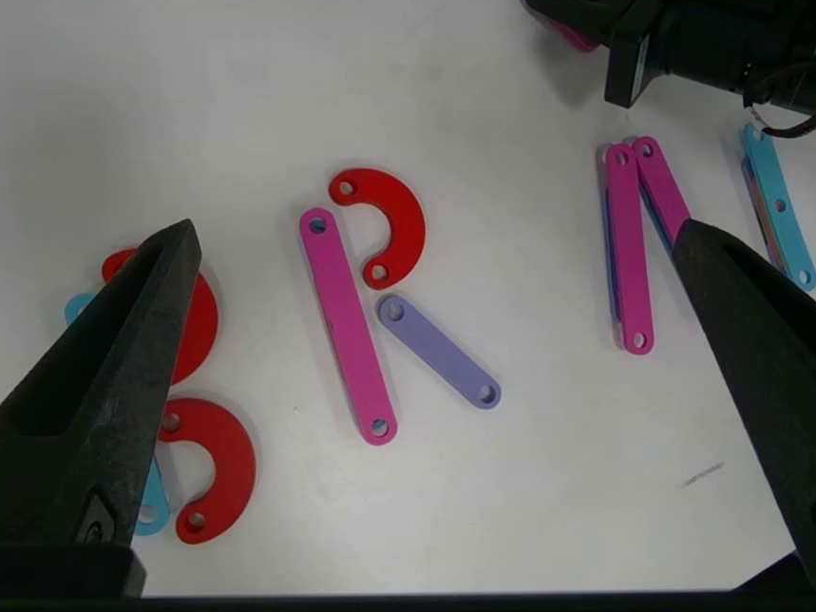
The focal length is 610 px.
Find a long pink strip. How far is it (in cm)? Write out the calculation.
Position in the image: (625, 233)
Endpoints: (617, 145), (639, 353)
Size in pixels = √((639 - 617)² + (353 - 145)²) = 209 px
Actual size ≈ 13.0 cm
Distance = focal length · actual size / size in pixels = 610 · 13.0 / 209 = 37.9 cm
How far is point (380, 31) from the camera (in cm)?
36.2
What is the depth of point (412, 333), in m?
0.343
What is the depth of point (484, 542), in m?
0.345
